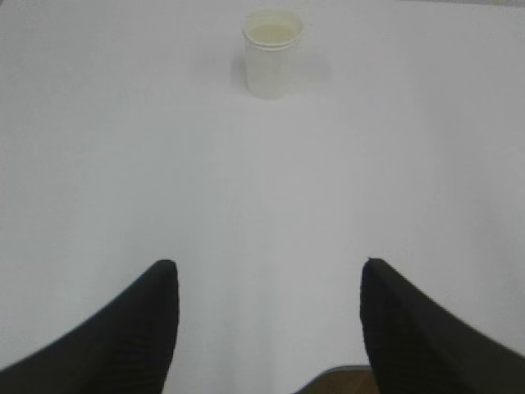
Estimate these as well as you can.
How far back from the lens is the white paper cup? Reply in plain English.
It's about 18.4 inches away.

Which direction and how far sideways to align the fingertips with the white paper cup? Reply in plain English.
Should be 0.3 inches to the right.

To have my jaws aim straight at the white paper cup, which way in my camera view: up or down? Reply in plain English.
Direction: up.

